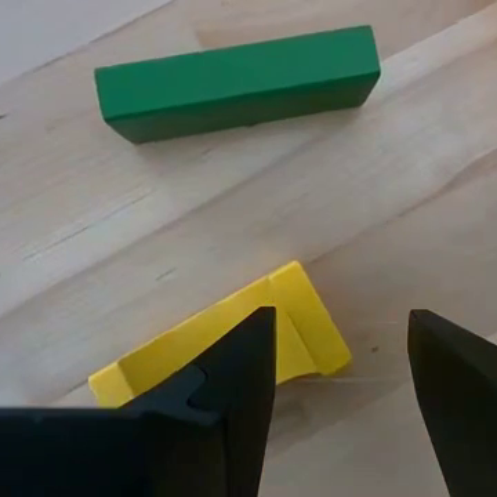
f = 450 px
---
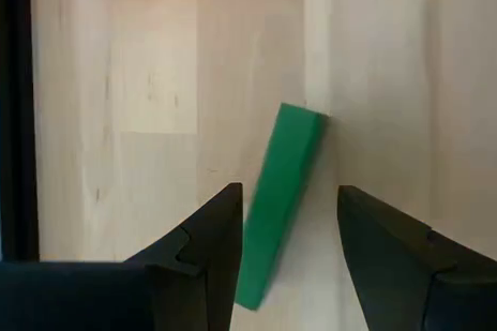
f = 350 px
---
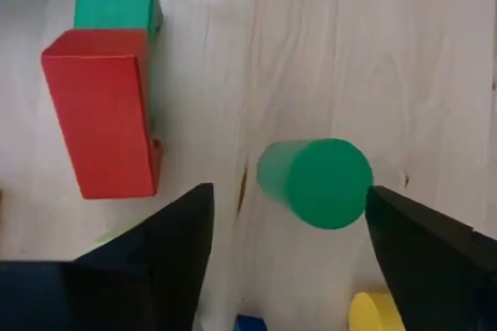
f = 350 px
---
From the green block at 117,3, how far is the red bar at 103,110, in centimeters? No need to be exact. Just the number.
5
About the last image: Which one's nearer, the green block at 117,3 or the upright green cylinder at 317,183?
upright green cylinder
